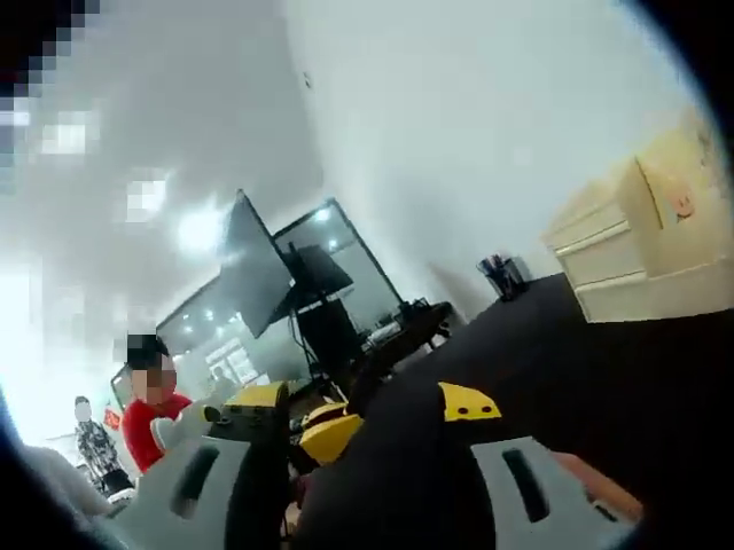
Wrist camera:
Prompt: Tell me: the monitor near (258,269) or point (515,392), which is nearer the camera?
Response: point (515,392)

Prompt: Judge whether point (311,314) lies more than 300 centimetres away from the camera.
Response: no

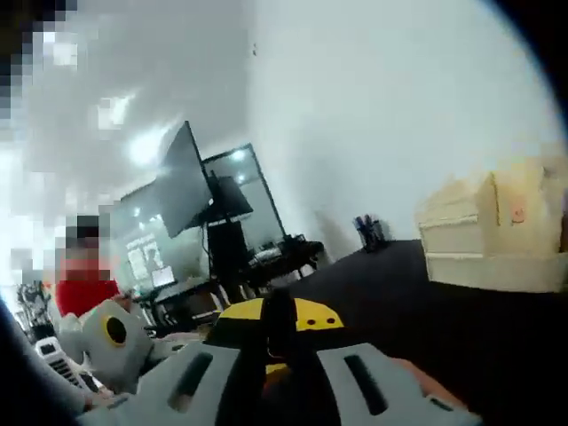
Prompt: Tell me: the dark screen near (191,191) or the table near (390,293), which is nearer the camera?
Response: the table

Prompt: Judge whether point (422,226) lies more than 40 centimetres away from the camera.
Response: no

